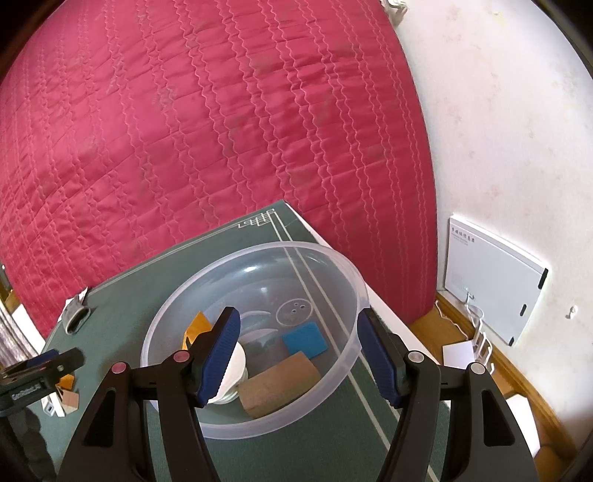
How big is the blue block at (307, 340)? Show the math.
True size ≈ 3.0 cm
Edge pixels: (288, 351), (321, 333)
Apparent size = √((321 − 288)² + (351 − 333)²) = 38 px
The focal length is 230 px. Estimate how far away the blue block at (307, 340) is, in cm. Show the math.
Distance = focal length × true size / apparent size = 230 × 3.0 / 38 = 18.2 cm
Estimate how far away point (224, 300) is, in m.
0.263
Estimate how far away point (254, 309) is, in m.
0.238
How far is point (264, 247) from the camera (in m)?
0.284
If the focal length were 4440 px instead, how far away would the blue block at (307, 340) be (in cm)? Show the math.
Distance = focal length × true size / apparent size = 4440 × 3.0 / 38 = 350.5 cm
